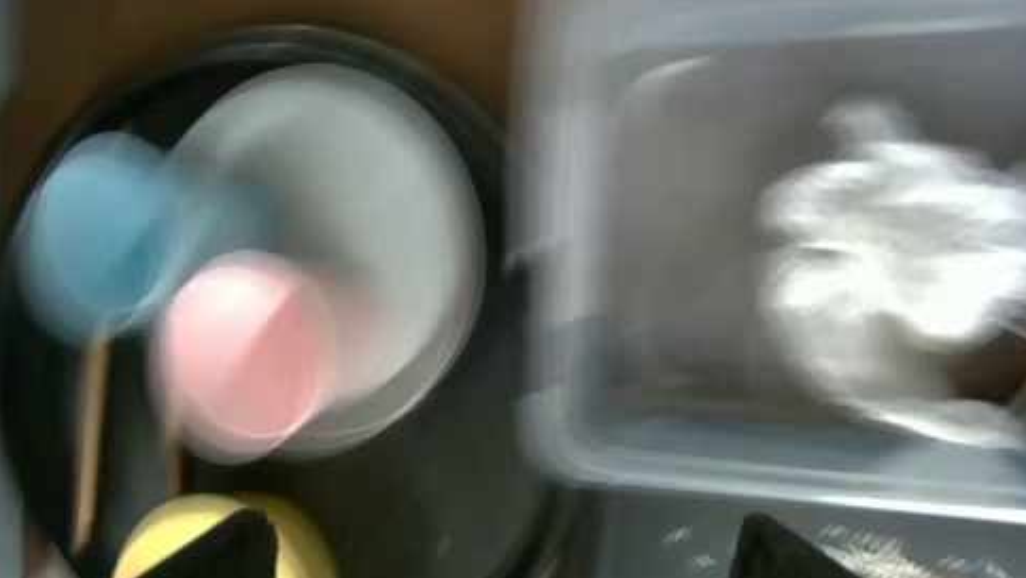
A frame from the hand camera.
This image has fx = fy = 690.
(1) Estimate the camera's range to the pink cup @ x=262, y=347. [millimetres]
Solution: About 282 millimetres from the camera.
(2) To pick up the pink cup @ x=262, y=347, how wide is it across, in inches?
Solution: Roughly 3 inches.
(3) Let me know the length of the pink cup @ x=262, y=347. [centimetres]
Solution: Estimated 11 centimetres.
